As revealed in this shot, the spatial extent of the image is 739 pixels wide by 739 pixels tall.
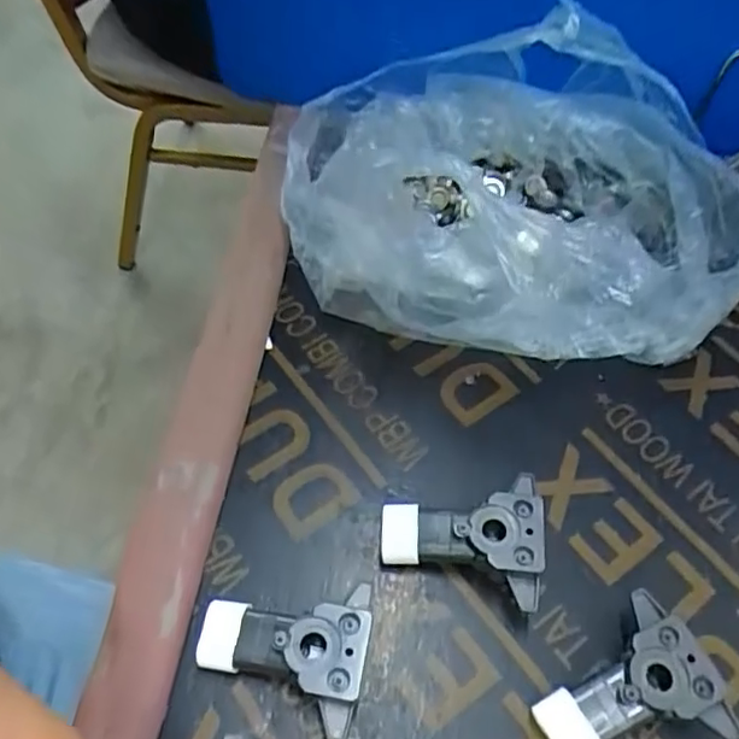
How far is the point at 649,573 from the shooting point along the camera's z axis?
0.29 m

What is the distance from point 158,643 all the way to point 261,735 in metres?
0.05

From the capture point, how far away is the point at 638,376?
0.35 metres

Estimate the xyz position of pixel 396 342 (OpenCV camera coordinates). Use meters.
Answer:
(0.014, -0.013, 0.349)

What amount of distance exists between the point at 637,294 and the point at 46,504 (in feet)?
3.52

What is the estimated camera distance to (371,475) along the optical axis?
313 mm

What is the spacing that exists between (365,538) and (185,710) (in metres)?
0.10

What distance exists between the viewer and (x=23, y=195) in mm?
1349

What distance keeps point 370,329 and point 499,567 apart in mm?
136

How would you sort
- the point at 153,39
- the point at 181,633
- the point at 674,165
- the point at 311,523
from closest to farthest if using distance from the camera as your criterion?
1. the point at 181,633
2. the point at 311,523
3. the point at 674,165
4. the point at 153,39

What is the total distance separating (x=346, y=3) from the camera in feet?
1.20

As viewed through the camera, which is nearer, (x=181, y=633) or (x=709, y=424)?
(x=181, y=633)

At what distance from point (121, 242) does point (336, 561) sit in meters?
1.06

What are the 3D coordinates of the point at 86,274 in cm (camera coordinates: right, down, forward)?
(-52.9, -17.7, 128.5)

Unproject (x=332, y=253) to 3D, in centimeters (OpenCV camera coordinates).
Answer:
(-1.8, -5.6, 33.6)

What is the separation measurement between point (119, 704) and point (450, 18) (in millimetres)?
330

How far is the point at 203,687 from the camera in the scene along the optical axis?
0.26 metres

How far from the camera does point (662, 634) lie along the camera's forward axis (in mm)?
254

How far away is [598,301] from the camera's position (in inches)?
10.67

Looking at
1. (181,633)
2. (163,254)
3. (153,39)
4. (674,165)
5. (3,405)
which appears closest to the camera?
(181,633)

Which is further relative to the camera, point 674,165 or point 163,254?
point 163,254

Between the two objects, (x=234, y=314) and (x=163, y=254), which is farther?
(x=163, y=254)

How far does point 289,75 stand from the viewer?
0.55m
